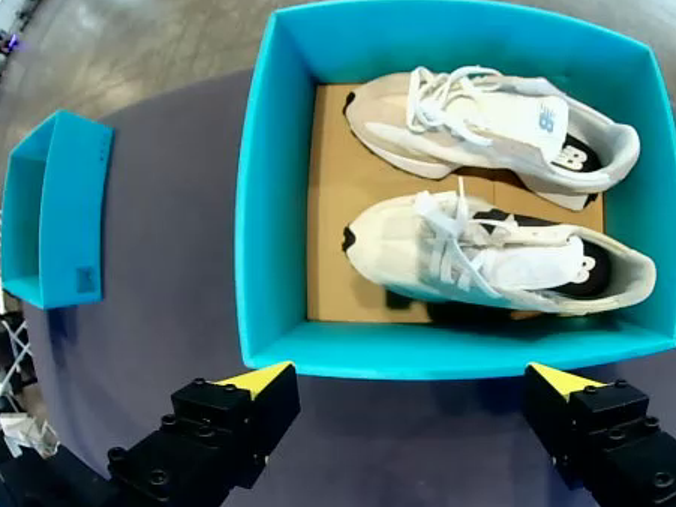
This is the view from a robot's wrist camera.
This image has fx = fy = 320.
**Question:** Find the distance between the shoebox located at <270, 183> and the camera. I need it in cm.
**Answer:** 26.0 centimeters.

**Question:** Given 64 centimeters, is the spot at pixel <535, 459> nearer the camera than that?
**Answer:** Yep.

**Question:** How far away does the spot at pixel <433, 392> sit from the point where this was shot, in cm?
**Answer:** 32.8 centimeters.

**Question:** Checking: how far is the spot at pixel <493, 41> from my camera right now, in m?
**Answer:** 0.220 meters.

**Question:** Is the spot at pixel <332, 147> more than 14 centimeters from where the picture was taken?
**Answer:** Yep.

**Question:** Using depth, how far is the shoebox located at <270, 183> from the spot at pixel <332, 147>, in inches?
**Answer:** 4.5 inches.

